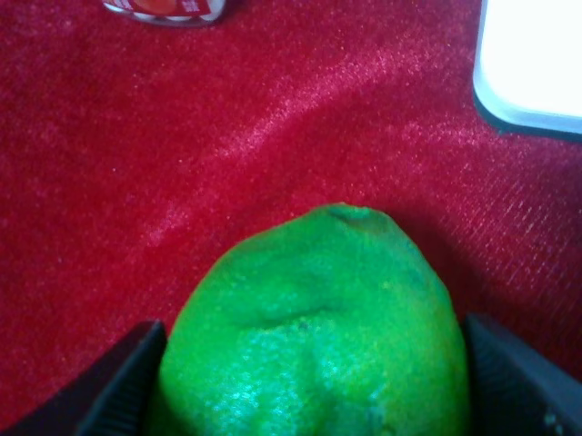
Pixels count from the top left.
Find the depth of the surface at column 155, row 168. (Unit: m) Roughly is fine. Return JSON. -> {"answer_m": 0.19}
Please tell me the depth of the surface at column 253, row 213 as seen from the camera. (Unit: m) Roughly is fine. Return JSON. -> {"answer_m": 0.17}
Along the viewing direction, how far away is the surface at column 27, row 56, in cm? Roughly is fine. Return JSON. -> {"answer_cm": 21}
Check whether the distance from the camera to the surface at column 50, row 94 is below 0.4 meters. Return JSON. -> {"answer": true}
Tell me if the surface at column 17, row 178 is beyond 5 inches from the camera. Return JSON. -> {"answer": true}
